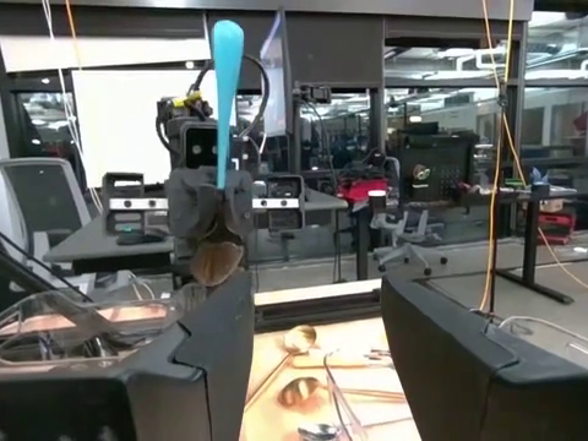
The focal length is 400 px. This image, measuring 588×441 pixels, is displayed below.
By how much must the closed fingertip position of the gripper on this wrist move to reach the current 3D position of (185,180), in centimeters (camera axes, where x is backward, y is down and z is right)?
(-22.6, -5.2, -10.2)

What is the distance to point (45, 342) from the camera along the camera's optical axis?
56.3 centimetres

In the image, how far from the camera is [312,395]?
0.479 metres

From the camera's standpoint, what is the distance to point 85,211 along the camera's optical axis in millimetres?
1992

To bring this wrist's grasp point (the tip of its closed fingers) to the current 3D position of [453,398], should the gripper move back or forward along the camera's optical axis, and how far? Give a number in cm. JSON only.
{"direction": "back", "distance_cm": 3.9}

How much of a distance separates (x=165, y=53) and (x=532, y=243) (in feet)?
10.465

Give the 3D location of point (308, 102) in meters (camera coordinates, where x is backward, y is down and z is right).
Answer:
(-1.401, -0.419, 0.050)

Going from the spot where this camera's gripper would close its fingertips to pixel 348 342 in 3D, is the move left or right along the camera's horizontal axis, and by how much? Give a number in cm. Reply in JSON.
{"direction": "right", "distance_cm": 7.4}

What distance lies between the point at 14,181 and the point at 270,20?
7.514 ft

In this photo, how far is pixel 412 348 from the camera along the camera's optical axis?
0.086 metres

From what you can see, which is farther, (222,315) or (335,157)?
(335,157)

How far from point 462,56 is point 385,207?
7.017 feet

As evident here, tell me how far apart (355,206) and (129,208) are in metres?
2.322

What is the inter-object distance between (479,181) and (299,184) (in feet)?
7.929

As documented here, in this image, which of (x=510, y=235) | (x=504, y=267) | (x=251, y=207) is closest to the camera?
(x=251, y=207)

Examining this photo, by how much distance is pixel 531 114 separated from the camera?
13.472 ft

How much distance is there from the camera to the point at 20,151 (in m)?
3.047

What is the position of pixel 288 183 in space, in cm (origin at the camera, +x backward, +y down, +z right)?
(-40.2, -3.8, -0.6)

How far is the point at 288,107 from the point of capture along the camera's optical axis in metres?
1.098

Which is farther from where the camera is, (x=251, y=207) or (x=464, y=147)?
(x=464, y=147)

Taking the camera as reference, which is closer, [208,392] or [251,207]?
[208,392]

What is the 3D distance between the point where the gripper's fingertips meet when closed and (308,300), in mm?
659

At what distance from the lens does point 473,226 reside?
377.7cm

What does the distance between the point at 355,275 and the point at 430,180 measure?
109.5 centimetres

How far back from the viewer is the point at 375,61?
11.523 feet

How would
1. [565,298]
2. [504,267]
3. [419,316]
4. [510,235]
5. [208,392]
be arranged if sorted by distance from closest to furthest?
[208,392] < [419,316] < [565,298] < [504,267] < [510,235]

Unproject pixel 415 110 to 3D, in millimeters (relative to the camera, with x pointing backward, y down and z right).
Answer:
(-3650, -1012, 1123)
